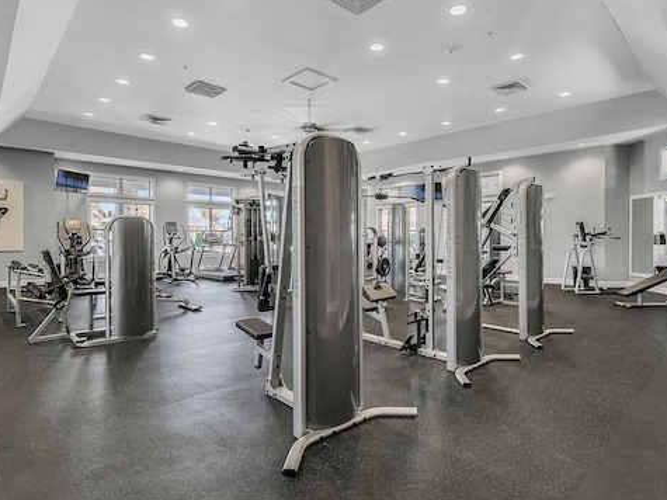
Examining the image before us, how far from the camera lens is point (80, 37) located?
15.7 feet

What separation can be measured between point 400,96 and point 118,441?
651 centimetres

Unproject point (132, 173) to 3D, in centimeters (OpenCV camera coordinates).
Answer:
(-577, -223, 1099)

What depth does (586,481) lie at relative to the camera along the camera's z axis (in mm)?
1811

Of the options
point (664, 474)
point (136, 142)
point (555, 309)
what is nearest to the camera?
point (664, 474)

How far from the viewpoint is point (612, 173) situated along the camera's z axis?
811 cm

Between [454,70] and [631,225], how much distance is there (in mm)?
5926

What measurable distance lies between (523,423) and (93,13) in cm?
576

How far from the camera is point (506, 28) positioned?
4373 millimetres

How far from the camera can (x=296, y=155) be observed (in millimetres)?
2114

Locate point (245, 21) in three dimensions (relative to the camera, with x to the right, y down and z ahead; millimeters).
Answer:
(-1031, -2697, 4370)

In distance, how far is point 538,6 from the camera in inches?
153

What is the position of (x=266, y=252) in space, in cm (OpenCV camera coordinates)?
(-48, 1, 270)

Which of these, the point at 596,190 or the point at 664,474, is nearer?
the point at 664,474

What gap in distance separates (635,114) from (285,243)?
7663mm

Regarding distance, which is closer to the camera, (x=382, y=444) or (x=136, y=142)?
(x=382, y=444)

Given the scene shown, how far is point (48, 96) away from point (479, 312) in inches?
320

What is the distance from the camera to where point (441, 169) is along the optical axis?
364 cm

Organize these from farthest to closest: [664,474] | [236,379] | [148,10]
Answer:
1. [148,10]
2. [236,379]
3. [664,474]

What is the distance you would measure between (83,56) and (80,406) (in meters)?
4.91

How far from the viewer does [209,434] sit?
2.36 meters

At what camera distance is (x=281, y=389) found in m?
2.81

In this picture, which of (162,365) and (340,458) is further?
(162,365)
